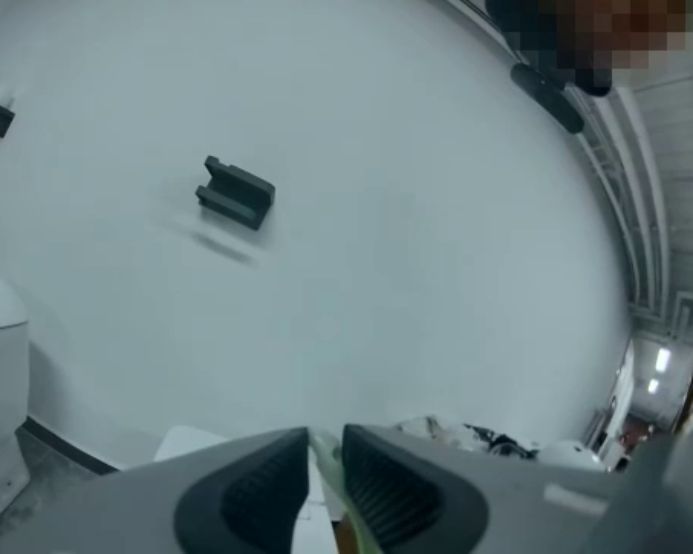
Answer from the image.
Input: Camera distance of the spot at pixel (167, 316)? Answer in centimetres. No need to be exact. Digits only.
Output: 50
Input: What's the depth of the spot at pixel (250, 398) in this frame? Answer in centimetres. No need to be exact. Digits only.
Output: 57
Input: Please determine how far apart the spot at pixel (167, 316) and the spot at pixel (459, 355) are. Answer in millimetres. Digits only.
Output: 964
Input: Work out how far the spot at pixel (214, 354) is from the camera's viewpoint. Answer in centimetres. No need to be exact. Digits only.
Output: 54
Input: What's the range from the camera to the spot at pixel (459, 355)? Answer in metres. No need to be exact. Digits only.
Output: 0.78
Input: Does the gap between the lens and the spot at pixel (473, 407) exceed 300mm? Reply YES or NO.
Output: YES
